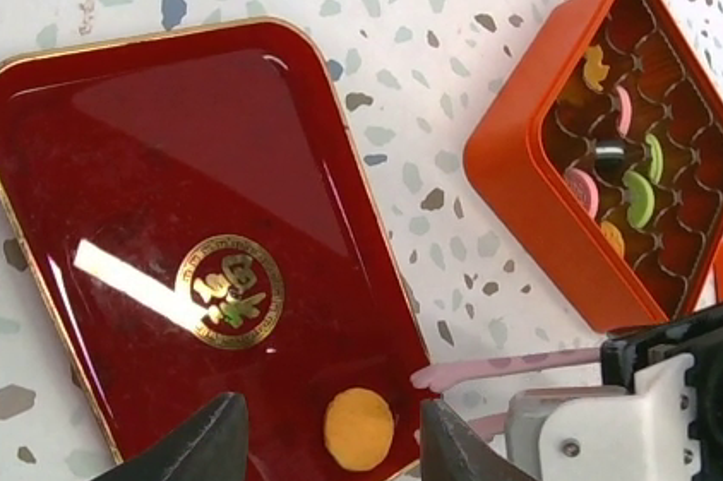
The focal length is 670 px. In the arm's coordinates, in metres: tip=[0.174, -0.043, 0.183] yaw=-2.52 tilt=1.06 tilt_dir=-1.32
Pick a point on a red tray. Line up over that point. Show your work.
Red tray: pixel (173, 170)
Where the gripper would land: (131, 392)
Offset right in the image ≈ 0.015 m
Offset up in the image ≈ 0.103 m
Image right, in the arm's axes = (cos(yaw), sin(yaw)) = (cos(-2.52), sin(-2.52)) = (-0.813, -0.582)
Image up, in the arm's axes = (-sin(yaw), cos(yaw)) = (0.582, -0.813)
Move = offset right · image right + offset up · image up = 0.015 · (-0.813, -0.582) + 0.103 · (0.582, -0.813) = (0.048, -0.092) m
Goal = tip + move = (0.174, -0.043) + (0.048, -0.092) = (0.222, -0.135) m
Length of the move = √(0.048² + (-0.092)²) = 0.104 m
Lined up before the move (within 0.02 m)? 0.104 ≥ 0.02, so no
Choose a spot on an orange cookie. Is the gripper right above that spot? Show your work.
Orange cookie: pixel (360, 425)
Where the gripper would land: (131, 392)
Offset right in the image ≈ 0.115 m
Offset up in the image ≈ -0.017 m
Image right, in the arm's axes = (cos(yaw), sin(yaw)) = (cos(-2.52), sin(-2.52)) = (-0.813, -0.582)
Image up, in the arm's axes = (-sin(yaw), cos(yaw)) = (0.582, -0.813)
Move = offset right · image right + offset up · image up = 0.115 · (-0.813, -0.582) + (-0.017) · (0.582, -0.813) = (-0.103, -0.053) m
Goal = tip + move = (0.174, -0.043) + (-0.103, -0.053) = (0.071, -0.096) m
Length of the move = √((-0.103)² + (-0.053)²) = 0.116 m
Lined up (within 0.02 m)? 0.116 ≥ 0.02, so no
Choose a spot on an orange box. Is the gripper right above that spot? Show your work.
Orange box: pixel (641, 50)
Where the gripper would land: (131, 392)
Offset right in the image ≈ 0.325 m
Offset up in the image ≈ 0.234 m
Image right, in the arm's axes = (cos(yaw), sin(yaw)) = (cos(-2.52), sin(-2.52)) = (-0.813, -0.582)
Image up, in the arm's axes = (-sin(yaw), cos(yaw)) = (0.582, -0.813)
Move = offset right · image right + offset up · image up = 0.325 · (-0.813, -0.582) + 0.234 · (0.582, -0.813) = (-0.128, -0.379) m
Goal = tip + move = (0.174, -0.043) + (-0.128, -0.379) = (0.046, -0.422) m
Length of the move = √((-0.128)² + (-0.379)²) = 0.400 m
Lined up (within 0.02 m)? 0.400 ≥ 0.02, so no
